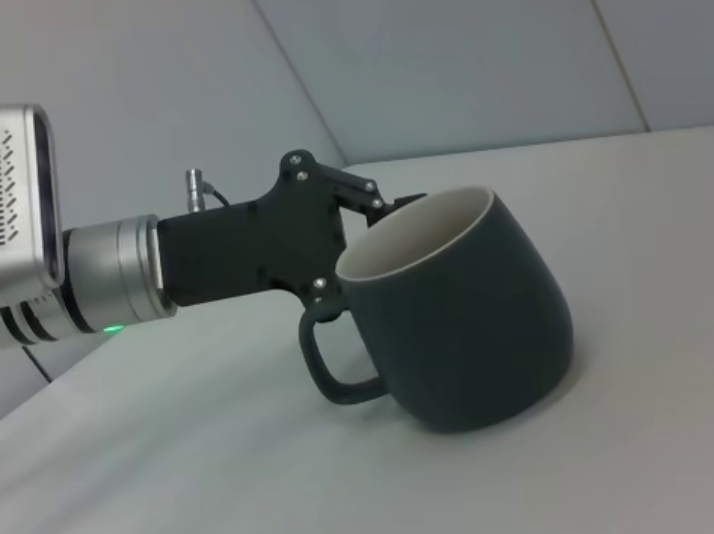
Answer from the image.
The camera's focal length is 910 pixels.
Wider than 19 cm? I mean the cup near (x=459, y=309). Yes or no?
No
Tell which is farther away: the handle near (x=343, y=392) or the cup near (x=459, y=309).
The handle
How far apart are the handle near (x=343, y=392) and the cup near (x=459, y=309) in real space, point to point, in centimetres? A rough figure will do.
10 cm
